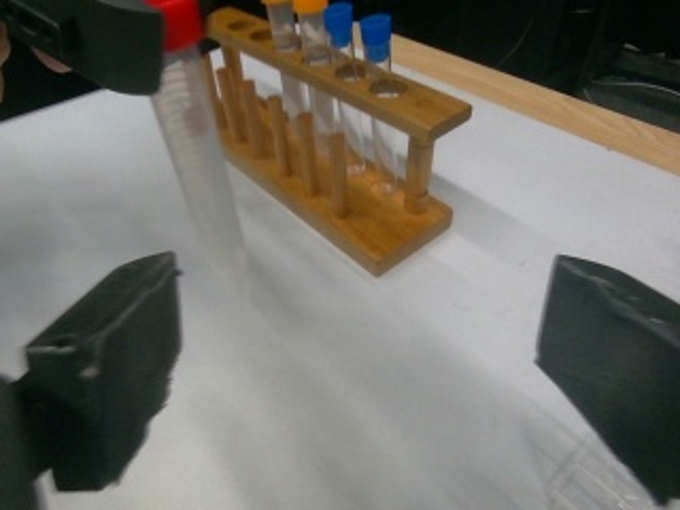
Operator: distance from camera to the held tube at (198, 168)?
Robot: 147 millimeters
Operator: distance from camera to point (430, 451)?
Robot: 204 millimeters
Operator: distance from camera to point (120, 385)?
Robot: 64 millimeters
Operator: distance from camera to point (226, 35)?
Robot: 335 millimeters
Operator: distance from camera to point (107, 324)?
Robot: 62 millimeters
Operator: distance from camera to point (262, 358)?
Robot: 238 millimeters
